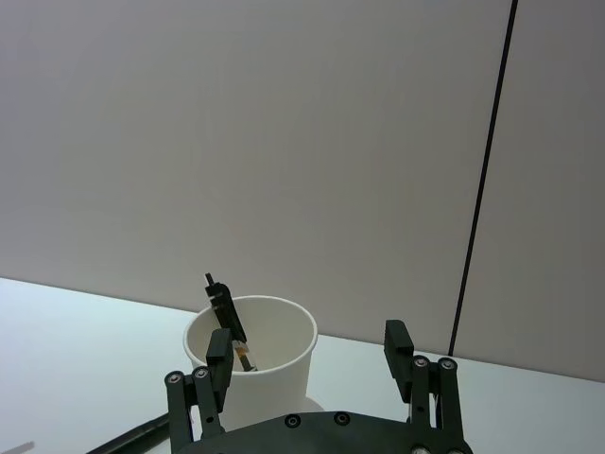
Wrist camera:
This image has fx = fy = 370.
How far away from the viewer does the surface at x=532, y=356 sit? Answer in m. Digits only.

0.359

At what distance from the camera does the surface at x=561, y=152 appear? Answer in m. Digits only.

0.293

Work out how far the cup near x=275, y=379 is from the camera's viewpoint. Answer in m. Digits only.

0.206

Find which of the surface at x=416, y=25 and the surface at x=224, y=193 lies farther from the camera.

surface at x=224, y=193

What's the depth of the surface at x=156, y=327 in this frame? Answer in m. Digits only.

0.429

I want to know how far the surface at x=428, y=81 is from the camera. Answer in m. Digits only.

0.303

